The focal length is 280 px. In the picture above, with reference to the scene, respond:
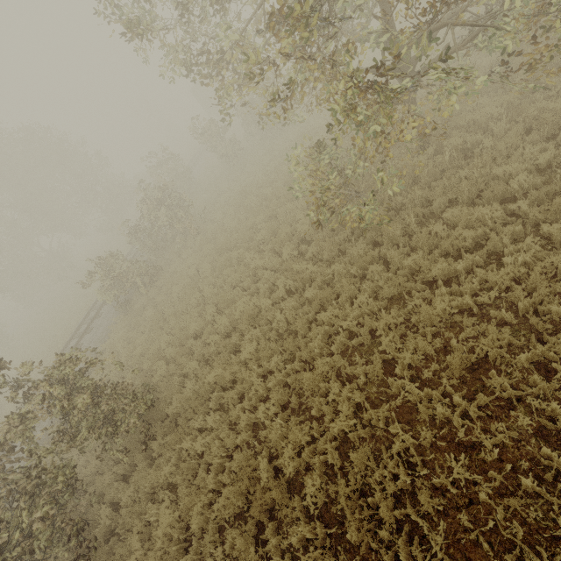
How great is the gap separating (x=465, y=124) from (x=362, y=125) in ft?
19.9

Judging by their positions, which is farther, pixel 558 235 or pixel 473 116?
pixel 473 116

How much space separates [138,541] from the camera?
697cm

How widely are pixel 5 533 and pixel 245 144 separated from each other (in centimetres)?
2564

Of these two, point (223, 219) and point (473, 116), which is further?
point (223, 219)

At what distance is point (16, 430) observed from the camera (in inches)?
247

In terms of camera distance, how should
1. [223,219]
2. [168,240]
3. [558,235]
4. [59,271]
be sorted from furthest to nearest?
[59,271]
[168,240]
[223,219]
[558,235]

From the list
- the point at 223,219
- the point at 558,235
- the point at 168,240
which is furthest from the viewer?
the point at 168,240

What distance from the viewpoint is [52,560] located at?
7.61m

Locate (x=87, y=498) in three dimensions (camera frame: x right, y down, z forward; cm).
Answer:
(-575, 648, 834)

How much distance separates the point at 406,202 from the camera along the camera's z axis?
8555 mm

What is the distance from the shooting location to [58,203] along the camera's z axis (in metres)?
26.1

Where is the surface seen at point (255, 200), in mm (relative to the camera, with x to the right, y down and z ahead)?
(-1316, -4224, 14773)

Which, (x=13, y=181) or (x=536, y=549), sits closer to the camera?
(x=536, y=549)

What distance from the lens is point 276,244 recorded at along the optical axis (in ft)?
35.0

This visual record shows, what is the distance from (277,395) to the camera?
22.0ft

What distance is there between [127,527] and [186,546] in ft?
6.05

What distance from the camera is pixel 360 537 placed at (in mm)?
4328

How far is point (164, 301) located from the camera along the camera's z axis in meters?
14.2

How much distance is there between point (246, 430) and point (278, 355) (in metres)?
2.02

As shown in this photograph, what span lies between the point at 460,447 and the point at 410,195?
6381 millimetres

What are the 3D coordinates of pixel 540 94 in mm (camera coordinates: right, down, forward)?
(7702, -5520, 8312)
